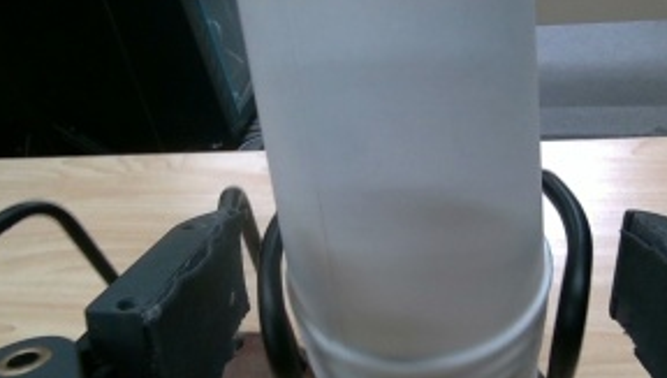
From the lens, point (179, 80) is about 55.5 inches away.
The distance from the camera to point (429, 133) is 3.6 inches.
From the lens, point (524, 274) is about 4.5 inches away.
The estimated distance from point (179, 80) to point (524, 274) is 55.4 inches.
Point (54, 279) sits 14.1 inches from the camera.
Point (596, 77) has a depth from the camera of 66.7 inches.
